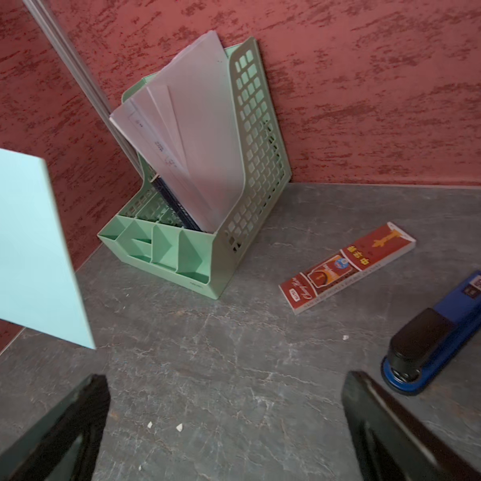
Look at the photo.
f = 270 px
Operator: Moving straight from the camera at a steady speed, which of the blue stapler or the red packet seen at (388, 243) would be reached later?
[A] the blue stapler [B] the red packet
Robot: [B] the red packet
Operator: If a perception system reported the blue stapler's side relative to the gripper in the camera view without error, which side would it report, right or left?
[A] right [B] left
Robot: [A] right
